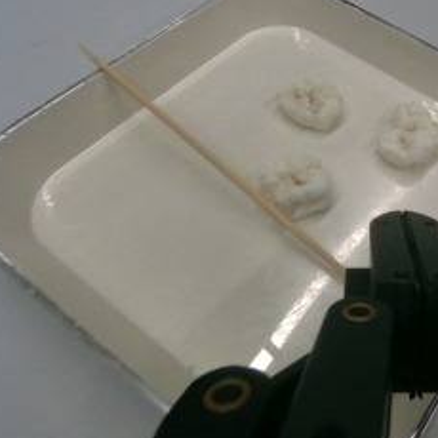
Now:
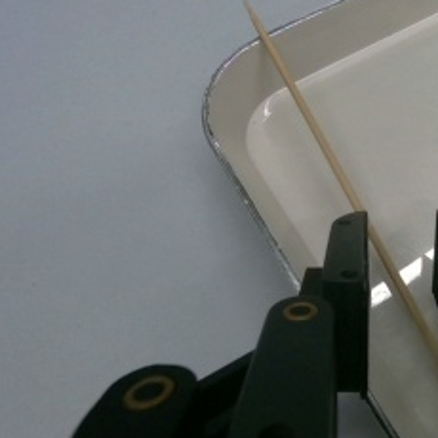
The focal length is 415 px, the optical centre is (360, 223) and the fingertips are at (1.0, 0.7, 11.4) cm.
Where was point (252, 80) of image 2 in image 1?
[22, 166]
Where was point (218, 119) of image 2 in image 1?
out of view
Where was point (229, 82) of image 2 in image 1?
out of view
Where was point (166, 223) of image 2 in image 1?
out of view
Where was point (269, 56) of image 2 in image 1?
[36, 136]
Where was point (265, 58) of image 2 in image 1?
[32, 139]
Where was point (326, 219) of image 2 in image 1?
[143, 283]
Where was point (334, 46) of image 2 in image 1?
[108, 113]
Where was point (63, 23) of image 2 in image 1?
out of view
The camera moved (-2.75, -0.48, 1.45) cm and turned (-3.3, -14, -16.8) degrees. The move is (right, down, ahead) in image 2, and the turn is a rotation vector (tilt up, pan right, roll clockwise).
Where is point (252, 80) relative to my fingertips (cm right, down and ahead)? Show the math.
Same point in image 1: (22, 166)
Lens distortion: small
With the camera's turn undone = (22, 166) rotated by (3.3, 14, 16.8) degrees = (189, 81)
Parallax in x = 189 − 252 = -63 px
Pixels from centre = 189 − 360 = -171 px
Depth = (focal length × move right − pixels from centre × move ahead) ÷ parallax = (415 × (-2.75) − (-171) × 1.45) ÷ (-63) = (-1141.25 − (-247.95)) ÷ (-63) = -893.3 ÷ (-63) = 14.2 cm
Right of the camera = (x − centre x) × depth ÷ focal length = (252 − 360) × 14.2 ÷ 415 = -3.7 cm
Down from the camera = (y − centre y) × depth ÷ focal length = (80 − 223) × 14.2 ÷ 415 = -4.9 cm
From the fingertips = (right, down, depth) − fingertips = (-3.7, -4.9, 14.2) − (1.0, 0.7, 11.4) = (-4.7, -5.6, 2.8) cm
If I closed now, would that point be between the fingertips? no
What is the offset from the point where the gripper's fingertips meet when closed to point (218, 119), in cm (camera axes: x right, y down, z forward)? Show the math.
Same point in image 1: out of view, so can't triangulate
Depth ≈ 12.5 cm
Right of the camera = (x − centre x) × depth ÷ focal length = (218 − 360) × 12.5 ÷ 415 = -4.3 cm
Down from the camera = (y − centre y) × depth ÷ focal length = (119 − 223) × 12.5 ÷ 415 = -3.1 cm
From the fingertips = (right, down, depth) − fingertips = (-4.3, -3.1, 12.5) − (1.0, 0.7, 11.4) = (-5.3, -3.8, 1.1) cm
If I closed now, would that point be between the fingertips? no
